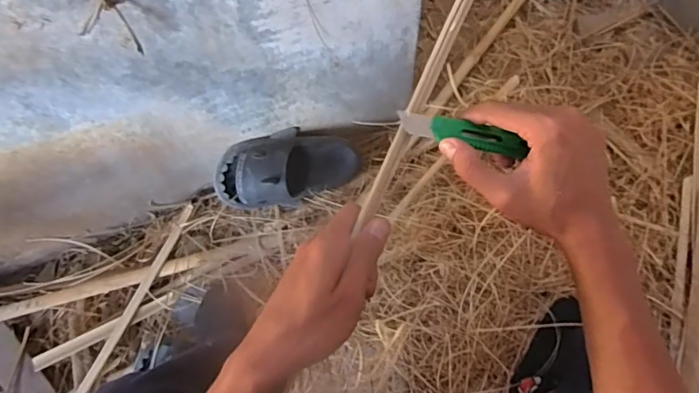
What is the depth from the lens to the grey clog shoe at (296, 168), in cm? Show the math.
Edges: (214, 190), (355, 149)
Actual span across the view ~ 28.4 cm
Span in the image = sqrt((355 - 214)**2 + (190 - 149)**2) = 147 px
Focal length ~ 520 px
Depth = focal length * actual span / span in the image = 520 * 28.4 / 147 = 100.5 cm
